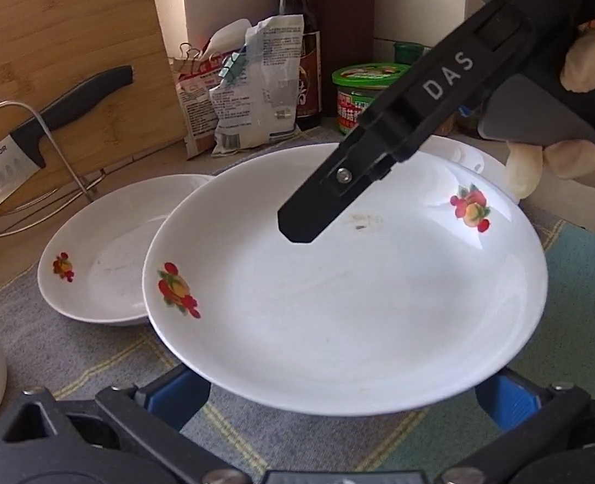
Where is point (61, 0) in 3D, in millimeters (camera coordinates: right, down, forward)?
(-241, -239, 302)

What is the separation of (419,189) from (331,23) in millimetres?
375

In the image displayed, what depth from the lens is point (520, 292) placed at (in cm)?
13.4

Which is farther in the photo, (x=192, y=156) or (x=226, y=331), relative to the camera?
(x=192, y=156)

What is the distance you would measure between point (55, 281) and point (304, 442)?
216mm

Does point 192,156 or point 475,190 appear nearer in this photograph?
point 475,190

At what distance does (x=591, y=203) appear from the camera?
351 millimetres

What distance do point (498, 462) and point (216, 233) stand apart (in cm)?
16.2

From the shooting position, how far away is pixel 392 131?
10.9cm

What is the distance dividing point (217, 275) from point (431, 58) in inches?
5.07

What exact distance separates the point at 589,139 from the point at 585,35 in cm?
5.1

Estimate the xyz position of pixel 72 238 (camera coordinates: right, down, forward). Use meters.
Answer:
(-0.194, -0.005, 0.313)

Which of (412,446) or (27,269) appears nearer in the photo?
(412,446)

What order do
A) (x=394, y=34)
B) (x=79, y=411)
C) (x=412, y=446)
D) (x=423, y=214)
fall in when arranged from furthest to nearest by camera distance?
(x=394, y=34)
(x=423, y=214)
(x=412, y=446)
(x=79, y=411)

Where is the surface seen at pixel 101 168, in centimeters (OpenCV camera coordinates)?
(-19.0, -7.2, 35.8)

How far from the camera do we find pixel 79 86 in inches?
12.40

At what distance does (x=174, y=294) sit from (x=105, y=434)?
7.9 centimetres

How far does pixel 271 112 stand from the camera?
1.498 feet

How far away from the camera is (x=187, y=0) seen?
444 mm

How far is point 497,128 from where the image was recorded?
6.65 inches

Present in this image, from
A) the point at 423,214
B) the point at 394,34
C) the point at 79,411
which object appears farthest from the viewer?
the point at 394,34

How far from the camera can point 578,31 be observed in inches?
5.24

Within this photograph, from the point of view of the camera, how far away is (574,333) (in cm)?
22.0
